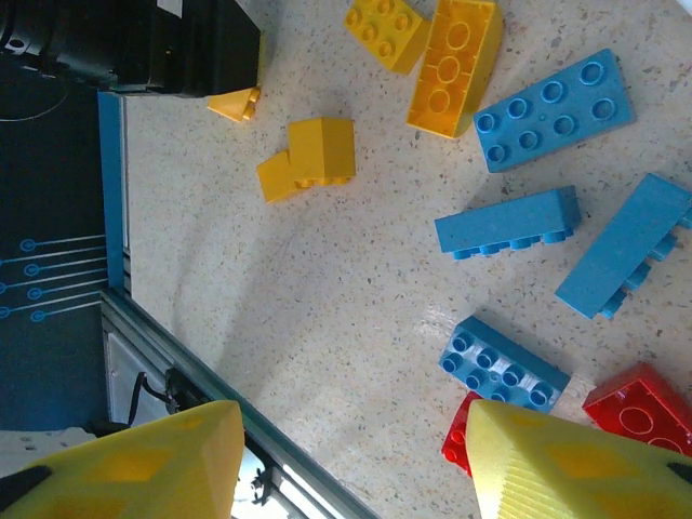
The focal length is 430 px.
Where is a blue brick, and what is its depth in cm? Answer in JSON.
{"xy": [580, 103], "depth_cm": 18.4}
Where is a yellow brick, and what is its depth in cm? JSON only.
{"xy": [465, 40], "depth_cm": 21.3}
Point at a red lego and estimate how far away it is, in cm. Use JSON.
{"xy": [635, 406], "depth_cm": 19.0}
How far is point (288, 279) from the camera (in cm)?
36.3
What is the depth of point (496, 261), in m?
0.241
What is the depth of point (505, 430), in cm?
7.3
